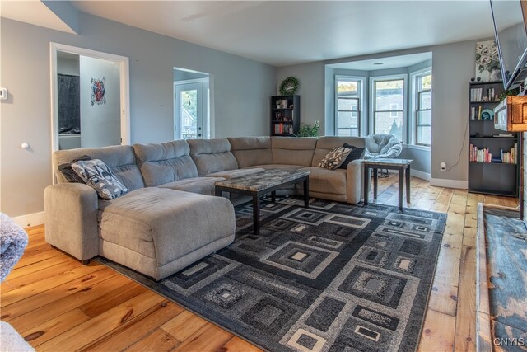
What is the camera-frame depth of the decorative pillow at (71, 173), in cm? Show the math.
Edges: (57, 168), (91, 158)
Actual span across the view ≈ 30.3 cm
Span in pixels = √((91 − 57)² + (168 − 158)²) = 35 px
Focal length ≈ 310 px
Depth = focal length × actual span ÷ span in pixels = 310 × 30.3 ÷ 35 = 268.4 cm
